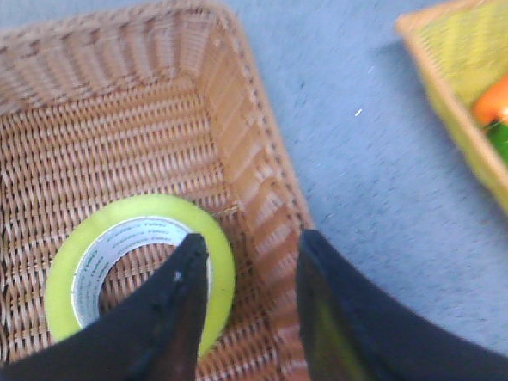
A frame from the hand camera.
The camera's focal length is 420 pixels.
Of the brown wicker basket near (106,101) and the tape near (140,266), which is nearer to your fingertips?
The tape is closer.
